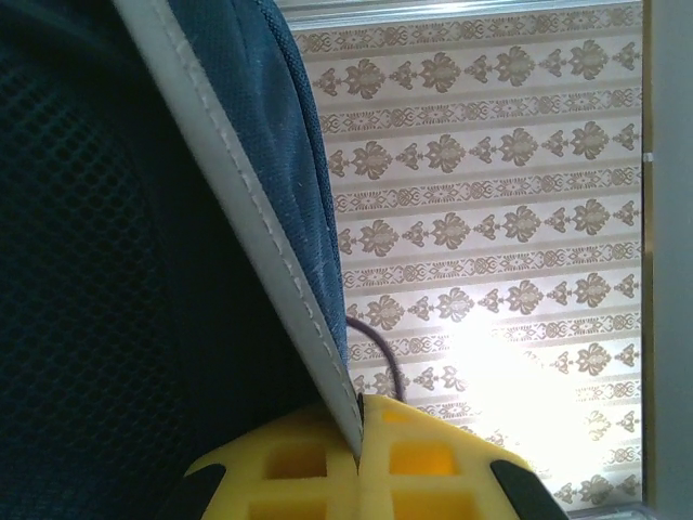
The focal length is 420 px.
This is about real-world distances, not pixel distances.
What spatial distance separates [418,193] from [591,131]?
342mm

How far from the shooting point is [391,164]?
2.504 feet

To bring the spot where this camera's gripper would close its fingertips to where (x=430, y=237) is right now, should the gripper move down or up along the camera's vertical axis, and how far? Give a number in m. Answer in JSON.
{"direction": "up", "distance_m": 0.077}

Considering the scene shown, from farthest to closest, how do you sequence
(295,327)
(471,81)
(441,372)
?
(441,372) → (471,81) → (295,327)

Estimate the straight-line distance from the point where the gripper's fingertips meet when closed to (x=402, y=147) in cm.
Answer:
71.4

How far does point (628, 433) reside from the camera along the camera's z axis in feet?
2.817

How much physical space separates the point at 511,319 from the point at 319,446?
81.2 cm

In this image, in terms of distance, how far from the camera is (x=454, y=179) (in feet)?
2.534

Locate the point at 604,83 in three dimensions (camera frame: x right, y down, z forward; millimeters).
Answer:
(465, -323, 762)

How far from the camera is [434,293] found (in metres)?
0.799

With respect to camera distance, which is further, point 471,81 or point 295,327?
point 471,81

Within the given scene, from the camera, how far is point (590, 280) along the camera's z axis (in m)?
0.811

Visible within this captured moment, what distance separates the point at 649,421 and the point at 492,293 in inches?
16.96

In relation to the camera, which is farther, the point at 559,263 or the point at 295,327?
the point at 559,263

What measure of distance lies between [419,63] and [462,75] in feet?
0.265

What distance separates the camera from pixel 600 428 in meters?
0.854

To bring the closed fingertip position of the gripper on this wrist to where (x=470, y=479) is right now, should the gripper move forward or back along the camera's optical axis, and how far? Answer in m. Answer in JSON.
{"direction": "back", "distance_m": 0.035}

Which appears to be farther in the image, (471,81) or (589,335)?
(589,335)

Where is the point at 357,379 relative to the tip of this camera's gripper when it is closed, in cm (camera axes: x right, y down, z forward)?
(1.3, 19.5, 72.2)

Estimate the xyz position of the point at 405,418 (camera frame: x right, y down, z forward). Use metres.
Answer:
(0.010, 0.029, 0.078)

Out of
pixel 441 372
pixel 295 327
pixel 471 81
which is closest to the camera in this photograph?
pixel 295 327

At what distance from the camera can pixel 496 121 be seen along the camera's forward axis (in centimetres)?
76.2

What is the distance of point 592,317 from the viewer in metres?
0.821

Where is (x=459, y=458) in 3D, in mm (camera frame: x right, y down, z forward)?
(17, 31, 65)

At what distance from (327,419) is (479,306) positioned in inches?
30.42

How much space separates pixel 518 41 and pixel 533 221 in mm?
323

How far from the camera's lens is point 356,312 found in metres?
0.796
